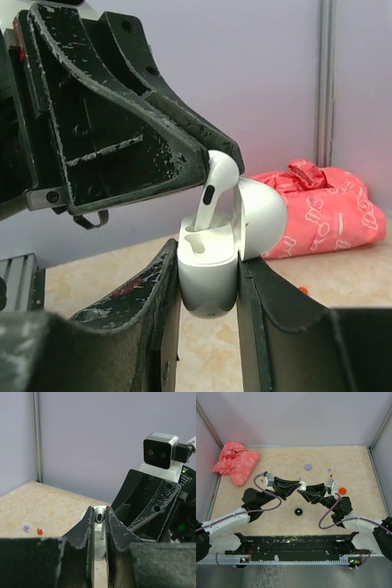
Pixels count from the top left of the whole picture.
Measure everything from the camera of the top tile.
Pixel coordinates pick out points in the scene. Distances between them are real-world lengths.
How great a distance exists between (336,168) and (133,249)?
1.856 feet

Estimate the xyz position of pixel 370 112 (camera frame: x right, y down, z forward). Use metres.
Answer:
(0.391, -0.188, 0.762)

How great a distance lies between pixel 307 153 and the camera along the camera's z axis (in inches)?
36.16

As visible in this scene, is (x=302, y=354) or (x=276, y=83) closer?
(x=302, y=354)

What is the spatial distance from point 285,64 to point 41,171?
760 mm

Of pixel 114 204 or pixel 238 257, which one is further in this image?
pixel 114 204

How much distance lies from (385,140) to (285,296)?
30.54 inches

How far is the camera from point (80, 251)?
806 millimetres

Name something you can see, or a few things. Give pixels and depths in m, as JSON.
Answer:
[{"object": "white charging case", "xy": [210, 286], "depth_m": 0.111}]

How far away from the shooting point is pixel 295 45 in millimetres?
808

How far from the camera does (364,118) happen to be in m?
0.783

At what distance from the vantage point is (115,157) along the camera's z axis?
164 mm

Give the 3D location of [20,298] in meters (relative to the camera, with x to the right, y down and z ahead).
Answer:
(-0.302, 0.178, 0.624)

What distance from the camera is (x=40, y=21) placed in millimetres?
163

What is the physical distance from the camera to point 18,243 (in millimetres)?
758

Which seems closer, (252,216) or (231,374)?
(252,216)

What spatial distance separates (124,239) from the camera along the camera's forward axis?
0.831 m

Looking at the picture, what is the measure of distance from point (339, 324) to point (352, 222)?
2.115 feet
